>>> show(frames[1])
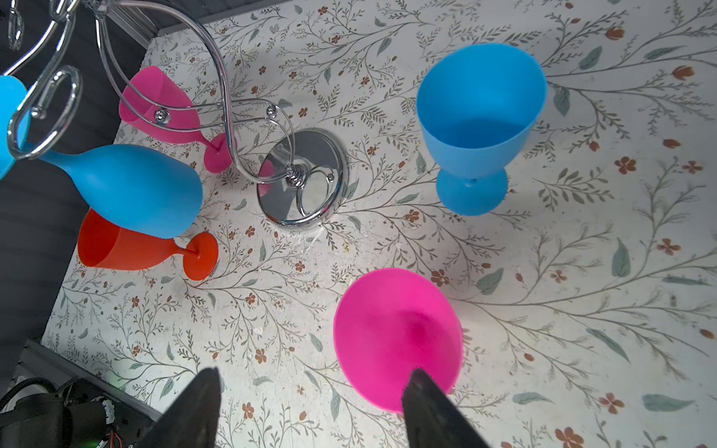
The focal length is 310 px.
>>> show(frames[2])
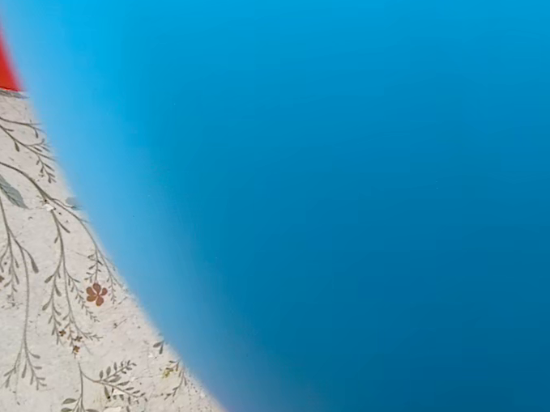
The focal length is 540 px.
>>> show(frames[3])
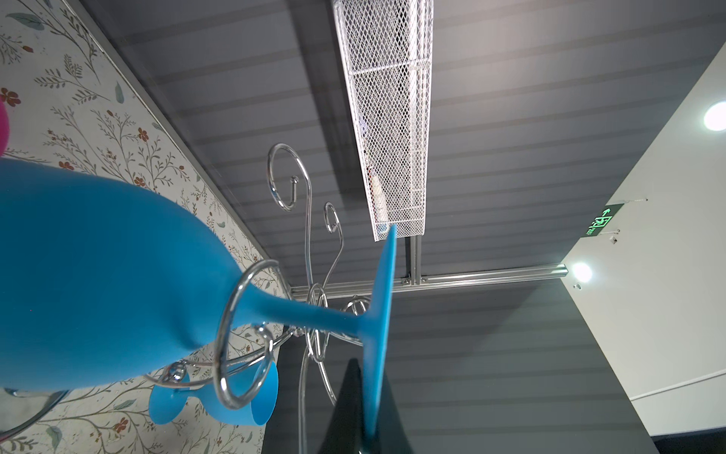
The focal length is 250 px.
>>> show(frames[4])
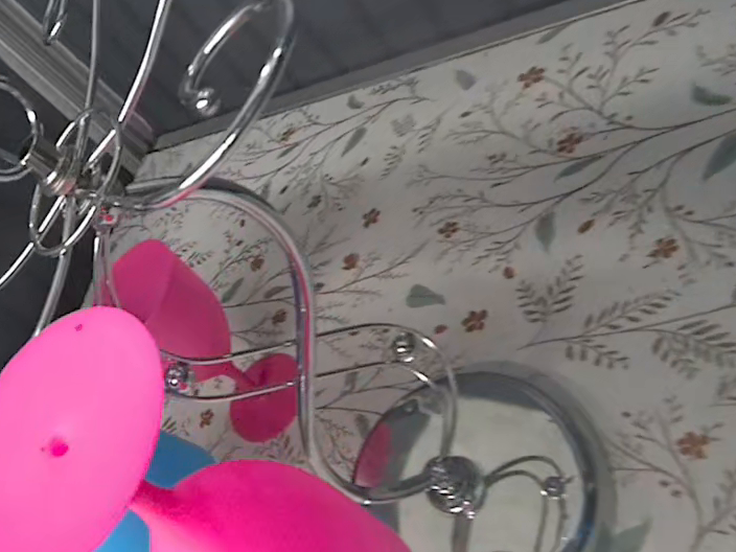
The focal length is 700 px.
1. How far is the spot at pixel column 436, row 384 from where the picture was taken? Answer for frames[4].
Approx. 49.6 centimetres.
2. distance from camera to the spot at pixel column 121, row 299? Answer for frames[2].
Approx. 44.5 centimetres.
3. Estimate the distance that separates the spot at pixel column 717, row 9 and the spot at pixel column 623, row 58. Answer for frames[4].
Approx. 5.1 centimetres.
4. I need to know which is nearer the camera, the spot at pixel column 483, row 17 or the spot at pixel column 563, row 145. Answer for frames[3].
The spot at pixel column 483, row 17.
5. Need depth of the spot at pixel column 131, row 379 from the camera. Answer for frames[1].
Approx. 45.5 centimetres.
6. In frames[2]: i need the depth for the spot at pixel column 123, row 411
Approx. 41.5 centimetres.
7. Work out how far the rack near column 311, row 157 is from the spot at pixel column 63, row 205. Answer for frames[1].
Approx. 61.3 centimetres.
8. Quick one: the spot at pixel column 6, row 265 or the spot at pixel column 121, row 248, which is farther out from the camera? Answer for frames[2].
The spot at pixel column 6, row 265.
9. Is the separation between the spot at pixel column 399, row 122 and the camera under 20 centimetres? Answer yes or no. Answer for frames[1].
No.
